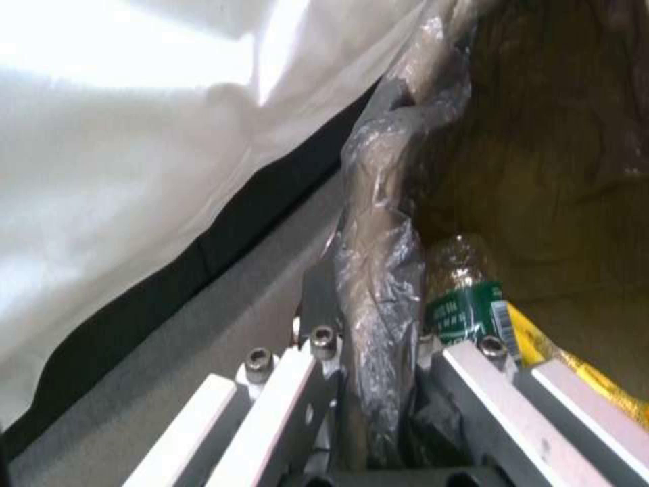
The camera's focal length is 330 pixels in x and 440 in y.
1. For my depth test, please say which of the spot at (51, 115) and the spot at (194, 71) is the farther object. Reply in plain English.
That would be the spot at (194, 71).
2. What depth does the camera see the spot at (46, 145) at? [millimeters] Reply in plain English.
Depth: 129 millimetres.
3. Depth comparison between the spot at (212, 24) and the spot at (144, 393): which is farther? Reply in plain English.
The spot at (144, 393).
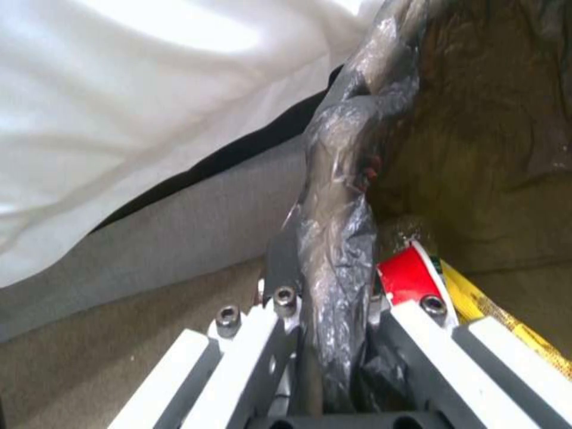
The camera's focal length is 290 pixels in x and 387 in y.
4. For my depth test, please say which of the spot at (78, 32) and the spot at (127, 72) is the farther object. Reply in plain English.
That would be the spot at (127, 72).
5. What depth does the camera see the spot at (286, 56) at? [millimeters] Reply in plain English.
Depth: 241 millimetres.
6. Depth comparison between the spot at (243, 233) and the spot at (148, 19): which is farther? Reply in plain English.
The spot at (243, 233).
